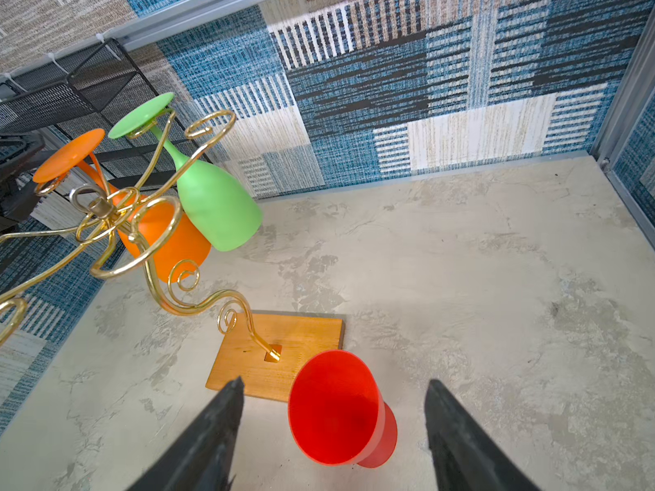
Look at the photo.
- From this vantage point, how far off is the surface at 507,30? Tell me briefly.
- Estimated at 41.9 centimeters.
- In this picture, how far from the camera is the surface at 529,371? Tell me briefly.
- 34.5 centimeters or so.
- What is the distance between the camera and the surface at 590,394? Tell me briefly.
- The depth is 31.4 centimeters.
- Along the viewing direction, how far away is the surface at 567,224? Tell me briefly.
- 43.8 centimeters.
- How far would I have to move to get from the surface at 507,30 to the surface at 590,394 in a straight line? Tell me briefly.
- Straight line: 48.7 centimeters.
